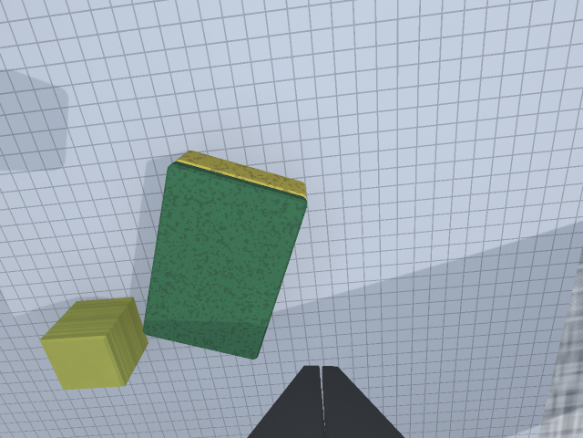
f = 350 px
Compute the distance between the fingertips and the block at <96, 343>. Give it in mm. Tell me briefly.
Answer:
Something like 108 mm.
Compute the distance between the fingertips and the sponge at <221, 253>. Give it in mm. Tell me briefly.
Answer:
Something like 61 mm.
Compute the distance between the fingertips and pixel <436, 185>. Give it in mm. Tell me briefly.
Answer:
Something like 99 mm.
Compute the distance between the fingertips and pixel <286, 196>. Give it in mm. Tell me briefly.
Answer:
Something like 67 mm.
